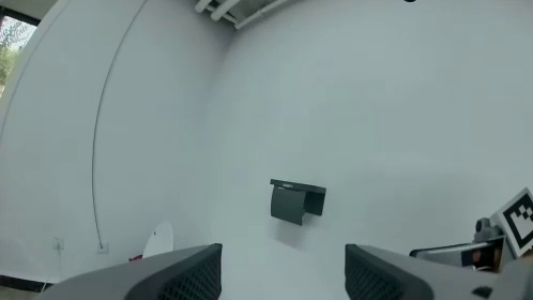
Along whichever side is longest, how long is the black holder in meters? Roughly is fine. Digits only.
0.18
Is the black holder more than 0.07 metres wide, edge to edge? True or false?
True.
At what distance from the camera does the black holder appear in meters? Roughly is fine. Digits only.
0.50
